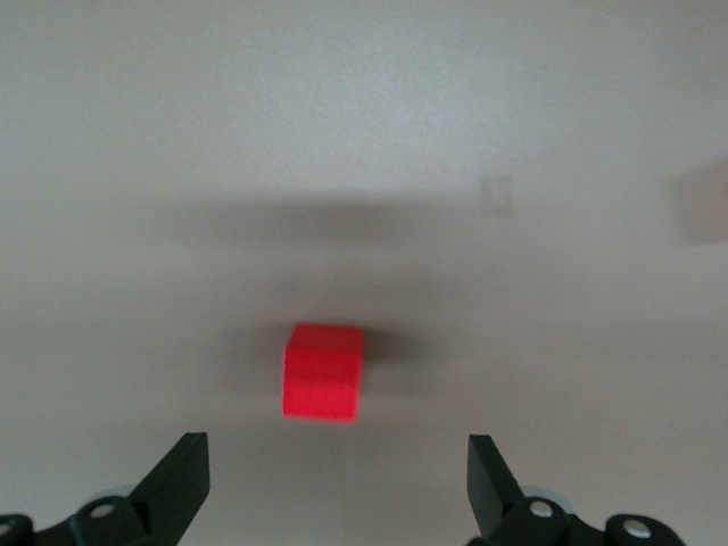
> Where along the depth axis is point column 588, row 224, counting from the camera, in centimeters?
30.7 cm.
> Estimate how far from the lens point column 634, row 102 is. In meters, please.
0.286 m.
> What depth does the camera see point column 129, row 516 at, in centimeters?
10.1 cm.
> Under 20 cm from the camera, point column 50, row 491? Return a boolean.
False
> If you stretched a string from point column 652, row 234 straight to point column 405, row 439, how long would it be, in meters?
0.237 m.
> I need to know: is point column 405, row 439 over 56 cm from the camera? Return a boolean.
False
